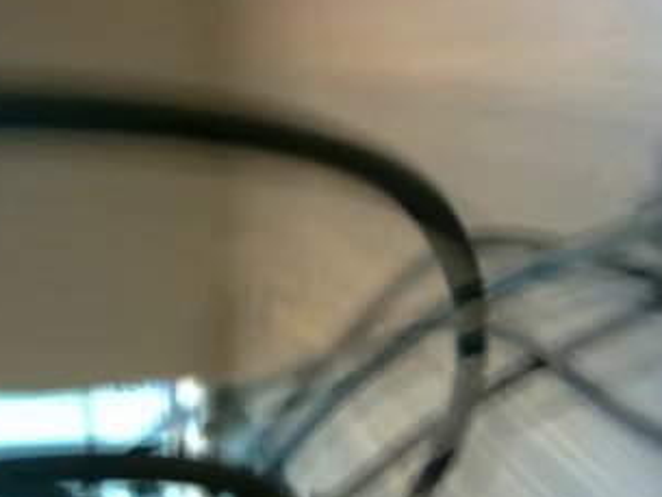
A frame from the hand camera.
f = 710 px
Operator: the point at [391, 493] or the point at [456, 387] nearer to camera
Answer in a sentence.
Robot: The point at [391, 493] and the point at [456, 387] differ in depth, and the closer of them is the point at [456, 387].
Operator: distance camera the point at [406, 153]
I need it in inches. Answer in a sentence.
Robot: The distance from the camera to the point at [406, 153] is 15.3 inches.
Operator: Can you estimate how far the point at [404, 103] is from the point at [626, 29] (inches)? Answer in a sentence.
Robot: The distance separating the point at [626, 29] and the point at [404, 103] is roughly 6.4 inches.
